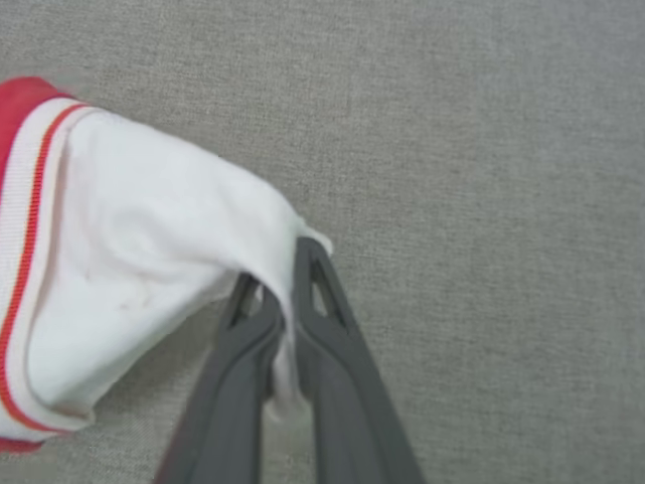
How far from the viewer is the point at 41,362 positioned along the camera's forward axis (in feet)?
0.391

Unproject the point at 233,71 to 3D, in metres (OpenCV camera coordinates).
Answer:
(-0.040, -0.076, 0.215)

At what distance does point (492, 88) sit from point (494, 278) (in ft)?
0.290

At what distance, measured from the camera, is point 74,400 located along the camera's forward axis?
126mm

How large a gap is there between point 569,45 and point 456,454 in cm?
19.0

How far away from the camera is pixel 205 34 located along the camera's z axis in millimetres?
222

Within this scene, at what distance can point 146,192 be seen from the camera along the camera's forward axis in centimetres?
11.7

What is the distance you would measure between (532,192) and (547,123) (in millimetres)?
36

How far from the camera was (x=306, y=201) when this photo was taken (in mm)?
196

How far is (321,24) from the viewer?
22.8cm

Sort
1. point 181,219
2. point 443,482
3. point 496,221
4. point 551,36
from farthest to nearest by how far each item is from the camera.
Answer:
point 551,36 → point 496,221 → point 443,482 → point 181,219

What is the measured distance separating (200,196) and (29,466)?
127 mm

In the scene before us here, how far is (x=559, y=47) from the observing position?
234mm

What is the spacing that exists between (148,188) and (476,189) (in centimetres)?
13.6

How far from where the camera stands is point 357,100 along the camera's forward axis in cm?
21.4

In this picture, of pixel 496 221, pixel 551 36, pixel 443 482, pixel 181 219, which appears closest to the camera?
pixel 181 219

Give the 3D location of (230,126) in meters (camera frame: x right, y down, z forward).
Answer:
(-0.039, -0.050, 0.206)

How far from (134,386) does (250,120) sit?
11.6 centimetres

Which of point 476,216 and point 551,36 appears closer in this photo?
point 476,216

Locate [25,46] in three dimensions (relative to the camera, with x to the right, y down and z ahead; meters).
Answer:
(-0.138, -0.091, 0.214)

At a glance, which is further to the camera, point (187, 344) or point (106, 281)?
point (187, 344)

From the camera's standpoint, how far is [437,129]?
0.697ft

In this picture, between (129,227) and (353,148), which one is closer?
(129,227)
